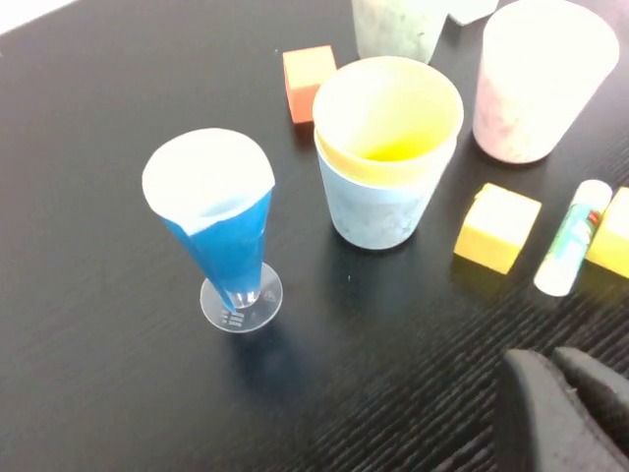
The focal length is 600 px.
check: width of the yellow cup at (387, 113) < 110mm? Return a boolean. true
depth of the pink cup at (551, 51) 403mm
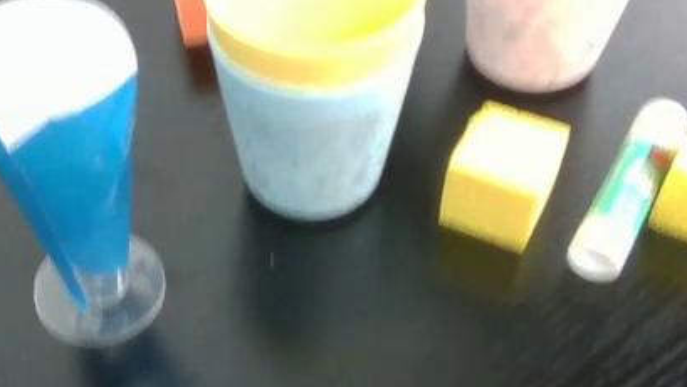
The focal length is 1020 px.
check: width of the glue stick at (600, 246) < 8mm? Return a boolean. false
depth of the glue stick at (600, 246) 386mm
